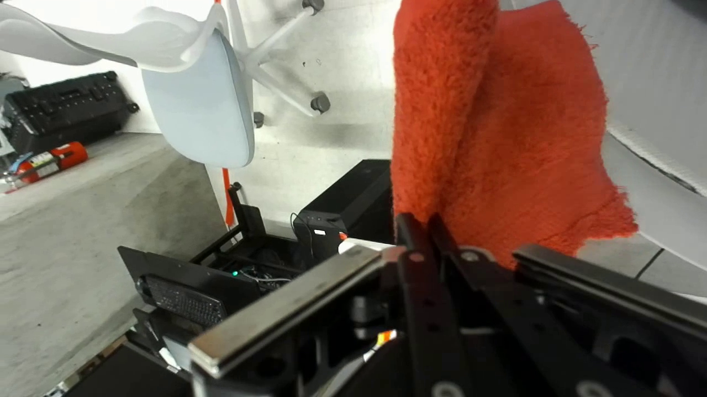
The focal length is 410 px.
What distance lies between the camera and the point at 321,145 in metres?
1.72

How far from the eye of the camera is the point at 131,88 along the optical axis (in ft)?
7.57

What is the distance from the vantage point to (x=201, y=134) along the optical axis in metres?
1.40

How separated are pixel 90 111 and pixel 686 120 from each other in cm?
252.6

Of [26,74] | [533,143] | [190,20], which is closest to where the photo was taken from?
[533,143]

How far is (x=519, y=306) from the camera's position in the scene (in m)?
0.09

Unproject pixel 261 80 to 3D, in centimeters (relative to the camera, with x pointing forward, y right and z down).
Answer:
(150.7, -33.9, -44.2)

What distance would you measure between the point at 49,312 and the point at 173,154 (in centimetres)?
86.8

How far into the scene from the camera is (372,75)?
1.44 m

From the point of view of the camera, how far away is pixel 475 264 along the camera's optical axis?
119mm

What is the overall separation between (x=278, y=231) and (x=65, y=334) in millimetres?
1021

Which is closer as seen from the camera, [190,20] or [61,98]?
[190,20]

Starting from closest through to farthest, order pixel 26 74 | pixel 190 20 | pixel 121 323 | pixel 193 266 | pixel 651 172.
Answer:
pixel 651 172
pixel 190 20
pixel 193 266
pixel 121 323
pixel 26 74

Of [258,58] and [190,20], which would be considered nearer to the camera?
[190,20]

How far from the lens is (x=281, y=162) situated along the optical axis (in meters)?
1.90

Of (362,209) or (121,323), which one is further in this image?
(121,323)

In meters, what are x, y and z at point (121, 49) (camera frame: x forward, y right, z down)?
(0.979, -0.558, -0.361)

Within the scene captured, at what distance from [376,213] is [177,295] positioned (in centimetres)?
82.2

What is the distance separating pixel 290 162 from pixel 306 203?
215mm

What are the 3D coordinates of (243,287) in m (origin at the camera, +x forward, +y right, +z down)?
(1.306, -0.350, 0.287)

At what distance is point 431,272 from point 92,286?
210.3cm

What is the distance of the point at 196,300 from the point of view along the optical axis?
1.46m

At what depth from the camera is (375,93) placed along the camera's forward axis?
1.46 m
